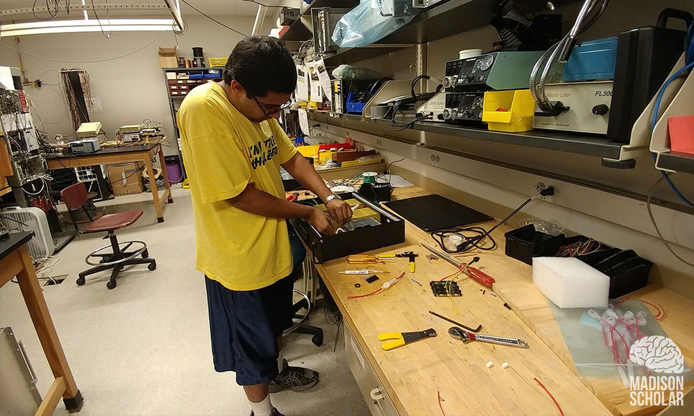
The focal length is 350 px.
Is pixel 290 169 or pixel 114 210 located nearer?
pixel 290 169

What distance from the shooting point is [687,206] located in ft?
2.81

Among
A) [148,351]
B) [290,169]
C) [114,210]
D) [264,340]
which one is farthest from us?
[114,210]

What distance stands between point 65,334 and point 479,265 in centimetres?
259

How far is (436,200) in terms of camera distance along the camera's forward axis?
1.80 meters

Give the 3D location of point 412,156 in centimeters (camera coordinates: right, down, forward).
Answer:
(40, -31, 211)

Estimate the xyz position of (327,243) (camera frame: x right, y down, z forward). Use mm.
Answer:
(-68, 124, 1229)

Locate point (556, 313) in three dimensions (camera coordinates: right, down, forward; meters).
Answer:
(0.53, 0.27, 0.88)

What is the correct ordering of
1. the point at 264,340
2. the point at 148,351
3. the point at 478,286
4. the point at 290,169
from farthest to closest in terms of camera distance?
the point at 148,351
the point at 290,169
the point at 264,340
the point at 478,286

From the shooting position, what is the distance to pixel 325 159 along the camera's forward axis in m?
2.62

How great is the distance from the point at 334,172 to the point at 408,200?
2.26 feet

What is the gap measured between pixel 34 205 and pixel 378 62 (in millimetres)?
3706

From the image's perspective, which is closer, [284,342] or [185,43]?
[284,342]

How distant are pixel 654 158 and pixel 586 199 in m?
0.50

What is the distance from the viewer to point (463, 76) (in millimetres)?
1104

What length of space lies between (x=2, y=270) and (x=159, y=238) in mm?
2429

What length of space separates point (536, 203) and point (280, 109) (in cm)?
101

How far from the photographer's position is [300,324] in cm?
211

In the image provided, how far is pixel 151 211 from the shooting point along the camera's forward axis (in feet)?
15.0

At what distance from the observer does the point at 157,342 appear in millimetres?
2135

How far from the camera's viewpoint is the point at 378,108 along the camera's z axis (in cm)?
175

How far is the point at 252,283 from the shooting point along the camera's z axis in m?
1.18

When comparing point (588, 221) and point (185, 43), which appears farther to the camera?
point (185, 43)
